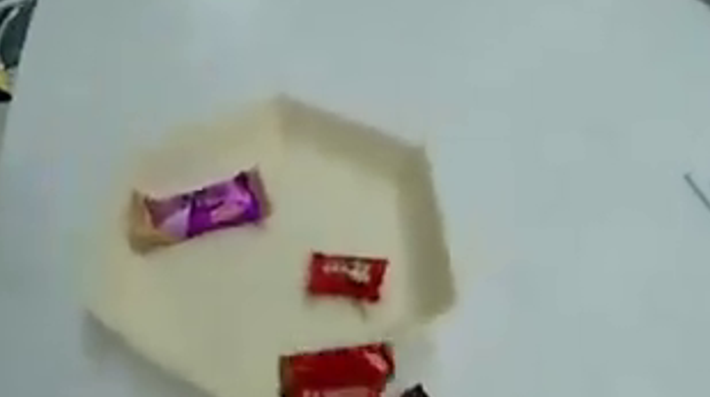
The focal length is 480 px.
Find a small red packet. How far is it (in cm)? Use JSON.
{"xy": [336, 274], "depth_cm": 26.6}
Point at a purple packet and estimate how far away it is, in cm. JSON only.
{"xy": [161, 221], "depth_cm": 27.6}
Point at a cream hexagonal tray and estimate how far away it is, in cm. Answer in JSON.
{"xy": [214, 306], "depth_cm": 26.6}
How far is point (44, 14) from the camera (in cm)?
48.0
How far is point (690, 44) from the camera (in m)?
0.548
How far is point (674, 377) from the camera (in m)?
0.251
